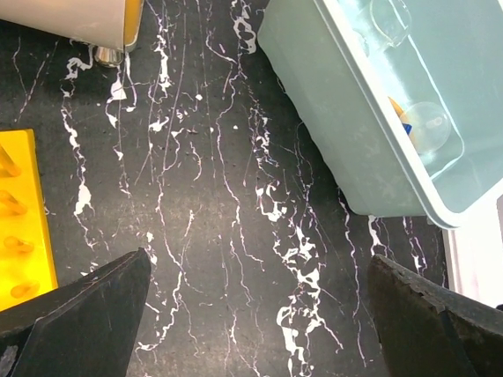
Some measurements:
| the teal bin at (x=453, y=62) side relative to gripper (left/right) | right |
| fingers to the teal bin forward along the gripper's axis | 0.339 m |
